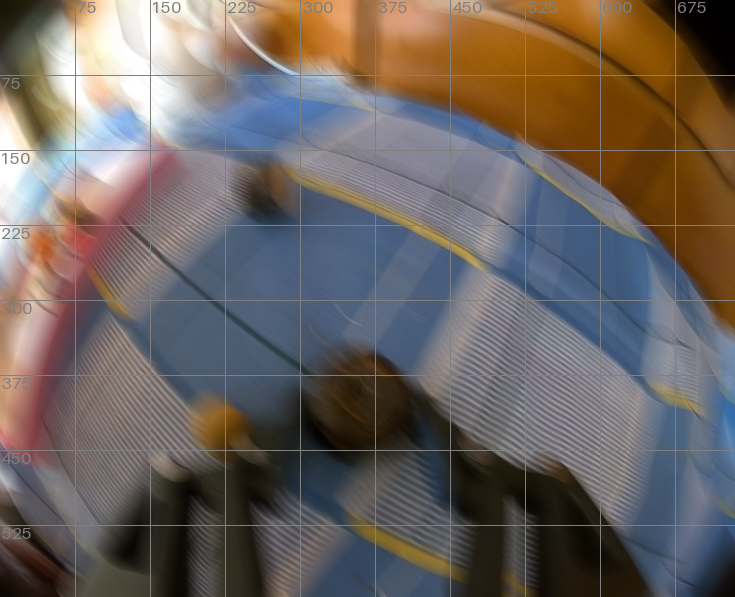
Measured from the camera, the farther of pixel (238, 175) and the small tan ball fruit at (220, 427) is pixel (238, 175).
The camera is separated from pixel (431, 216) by seventeen centimetres.
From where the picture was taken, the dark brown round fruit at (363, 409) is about ten centimetres away.
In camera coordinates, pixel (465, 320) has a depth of fourteen centimetres.
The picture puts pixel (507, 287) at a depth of fifteen centimetres.
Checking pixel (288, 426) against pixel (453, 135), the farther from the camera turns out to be pixel (453, 135).
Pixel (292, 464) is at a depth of eight centimetres.
